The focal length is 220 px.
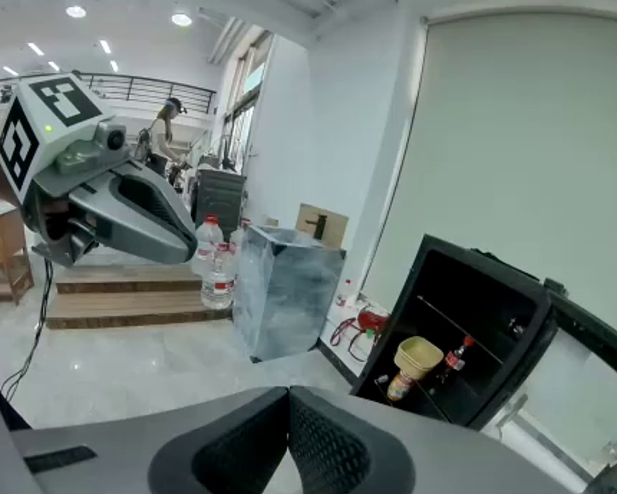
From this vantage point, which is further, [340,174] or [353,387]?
[340,174]

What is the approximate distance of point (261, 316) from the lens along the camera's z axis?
1168 mm

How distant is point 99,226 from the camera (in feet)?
0.41

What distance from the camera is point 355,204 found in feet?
4.58

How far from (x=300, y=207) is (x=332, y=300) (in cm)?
83.1

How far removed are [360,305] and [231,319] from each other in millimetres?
1028

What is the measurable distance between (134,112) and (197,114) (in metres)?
1.79

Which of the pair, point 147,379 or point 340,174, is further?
point 340,174

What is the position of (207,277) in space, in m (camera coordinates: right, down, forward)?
(-0.759, 0.219, 1.512)

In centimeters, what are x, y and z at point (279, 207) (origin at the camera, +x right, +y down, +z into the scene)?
(-29.3, -40.3, 219.0)

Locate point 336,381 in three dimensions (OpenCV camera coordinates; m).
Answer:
(0.203, 0.886, 1.278)

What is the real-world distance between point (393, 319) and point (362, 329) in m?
0.70

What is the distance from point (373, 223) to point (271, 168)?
1.46m

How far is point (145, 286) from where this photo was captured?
148.0 cm

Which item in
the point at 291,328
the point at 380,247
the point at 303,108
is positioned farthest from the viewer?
the point at 303,108

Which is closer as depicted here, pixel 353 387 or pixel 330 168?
pixel 353 387

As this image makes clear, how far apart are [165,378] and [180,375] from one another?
0.277 feet

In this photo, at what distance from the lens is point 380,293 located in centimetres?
145.5

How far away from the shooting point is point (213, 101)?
18.328 ft

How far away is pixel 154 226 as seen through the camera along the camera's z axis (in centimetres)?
14.8

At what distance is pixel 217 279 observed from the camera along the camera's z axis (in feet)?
4.93

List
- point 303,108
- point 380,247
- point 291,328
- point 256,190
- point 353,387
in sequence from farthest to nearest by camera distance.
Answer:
1. point 256,190
2. point 303,108
3. point 380,247
4. point 291,328
5. point 353,387

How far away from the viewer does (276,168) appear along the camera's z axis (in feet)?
7.57
